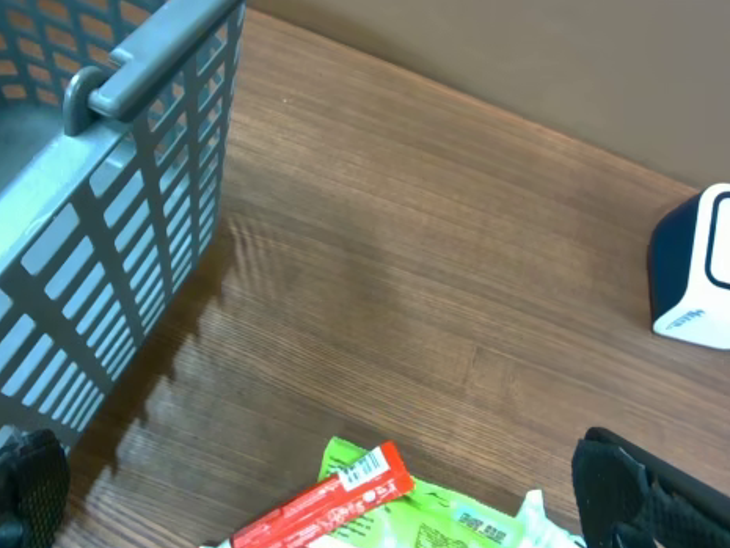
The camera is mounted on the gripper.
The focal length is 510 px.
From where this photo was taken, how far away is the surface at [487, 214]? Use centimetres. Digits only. 51.2
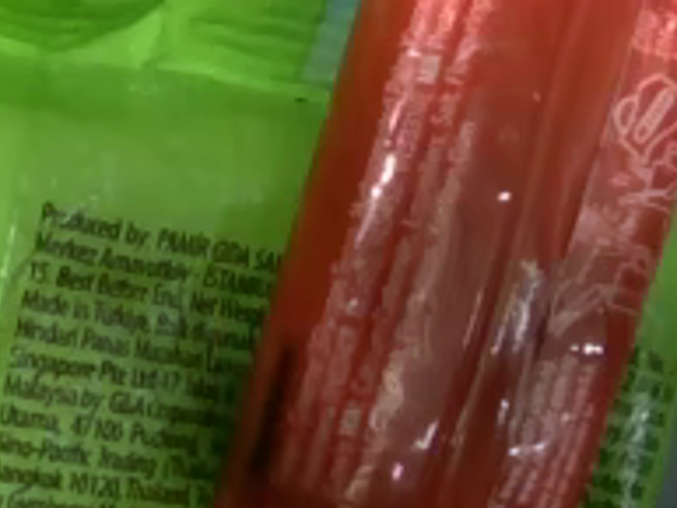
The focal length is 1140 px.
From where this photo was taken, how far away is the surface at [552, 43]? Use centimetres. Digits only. 8.4
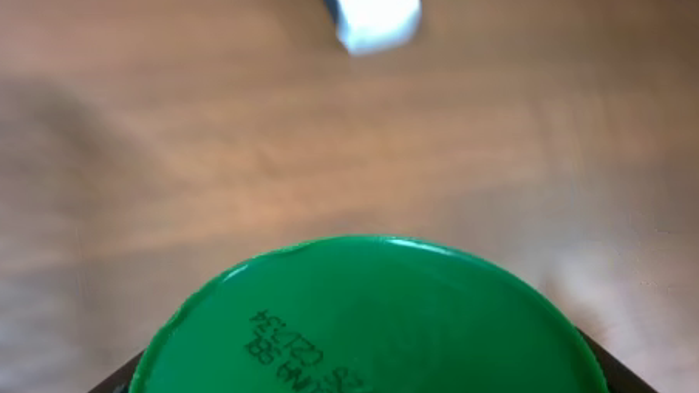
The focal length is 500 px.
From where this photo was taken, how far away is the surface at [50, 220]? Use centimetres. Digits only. 44.3
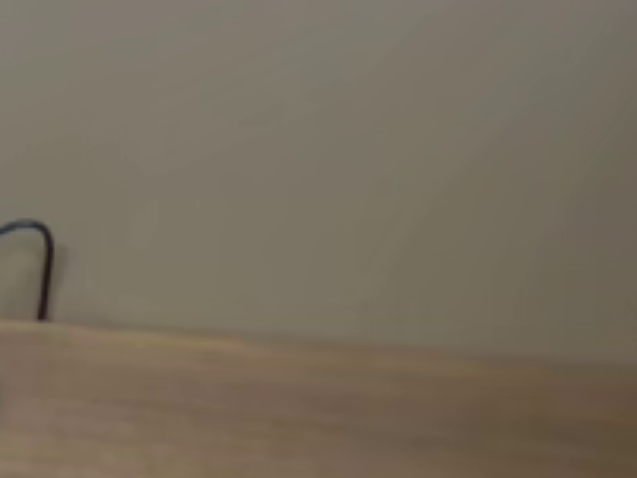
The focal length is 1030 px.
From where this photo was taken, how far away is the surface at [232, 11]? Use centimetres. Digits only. 57.2
